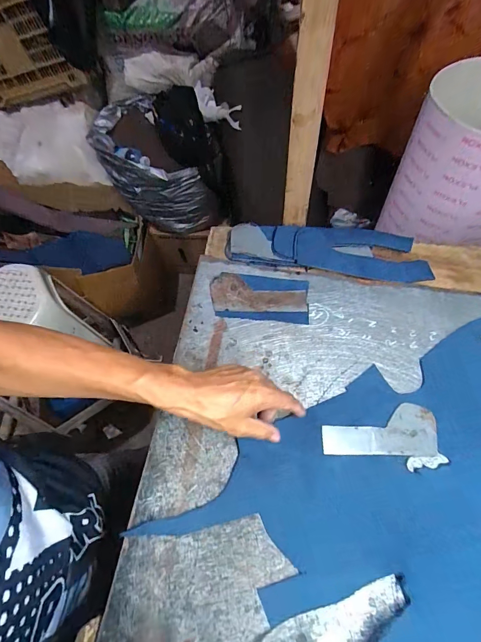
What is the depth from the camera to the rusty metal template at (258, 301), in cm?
51.5
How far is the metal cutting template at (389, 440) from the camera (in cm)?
42.5
